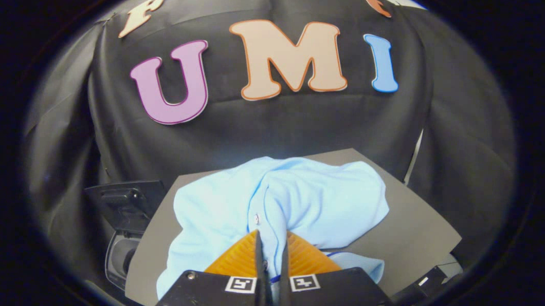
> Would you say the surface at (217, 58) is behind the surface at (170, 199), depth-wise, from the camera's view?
yes
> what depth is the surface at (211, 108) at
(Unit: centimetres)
47.0 cm
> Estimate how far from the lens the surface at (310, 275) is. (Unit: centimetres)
6.0 cm
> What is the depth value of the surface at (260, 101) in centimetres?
47.0 cm
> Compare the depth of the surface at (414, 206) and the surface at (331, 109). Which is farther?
the surface at (331, 109)
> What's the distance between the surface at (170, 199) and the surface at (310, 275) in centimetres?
26.2 cm
